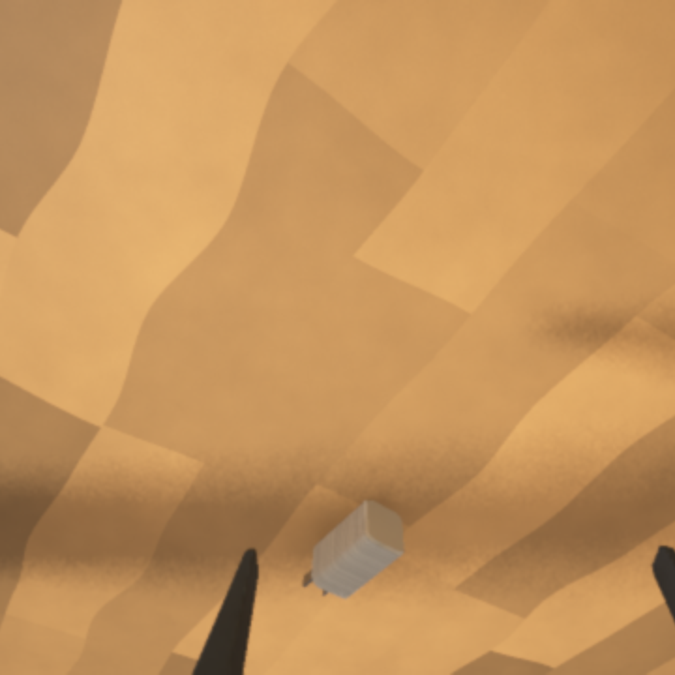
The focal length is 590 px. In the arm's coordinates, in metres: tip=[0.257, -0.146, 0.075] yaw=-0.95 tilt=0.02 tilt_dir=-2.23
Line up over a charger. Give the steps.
Charger: at (357, 550)
Where the gripper would land: (414, 297)
Offset right in the image ≈ -0.024 m
Offset up in the image ≈ -0.125 m
Image right, in the arm's axes = (cos(yaw), sin(yaw)) = (cos(-0.95), sin(-0.95)) = (0.582, -0.813)
Image up, in the arm's axes = (-sin(yaw), cos(yaw)) = (0.813, 0.582)
Move = offset right × image right + offset up × image up = -0.024 × (0.582, -0.813) + (-0.125) × (0.813, 0.582) = (-0.116, -0.053) m
Goal = tip + move = (0.257, -0.146) + (-0.116, -0.053) = (0.141, -0.199) m
Distance to move = √((-0.116)² + (-0.053)²) = 0.128 m
Lined up already (within 0.02 m)? 0.128 ≥ 0.02, so no
